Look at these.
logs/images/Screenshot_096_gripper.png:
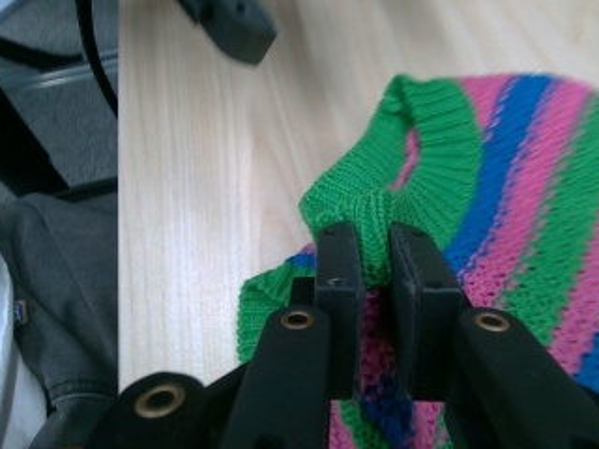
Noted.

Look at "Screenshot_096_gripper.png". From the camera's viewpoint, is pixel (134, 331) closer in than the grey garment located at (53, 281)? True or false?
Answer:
true
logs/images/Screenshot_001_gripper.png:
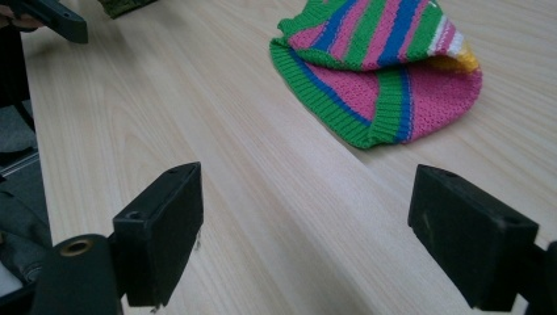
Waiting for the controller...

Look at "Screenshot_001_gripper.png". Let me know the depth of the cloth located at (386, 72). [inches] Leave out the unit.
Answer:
8.4
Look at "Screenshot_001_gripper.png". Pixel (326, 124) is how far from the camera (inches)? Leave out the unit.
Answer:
7.9
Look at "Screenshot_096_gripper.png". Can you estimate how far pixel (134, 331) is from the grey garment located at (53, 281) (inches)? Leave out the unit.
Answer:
5.8
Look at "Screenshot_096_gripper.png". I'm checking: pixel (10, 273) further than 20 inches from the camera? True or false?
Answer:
false
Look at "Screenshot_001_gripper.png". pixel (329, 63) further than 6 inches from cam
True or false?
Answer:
true
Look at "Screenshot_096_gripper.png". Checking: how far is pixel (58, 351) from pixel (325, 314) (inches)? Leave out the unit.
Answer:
9.8
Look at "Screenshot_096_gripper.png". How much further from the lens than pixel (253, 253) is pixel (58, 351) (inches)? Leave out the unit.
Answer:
3.2
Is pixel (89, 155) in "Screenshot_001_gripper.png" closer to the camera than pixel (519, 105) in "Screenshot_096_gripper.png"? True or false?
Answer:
false
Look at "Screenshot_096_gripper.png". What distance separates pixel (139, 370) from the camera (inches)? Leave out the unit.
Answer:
6.3
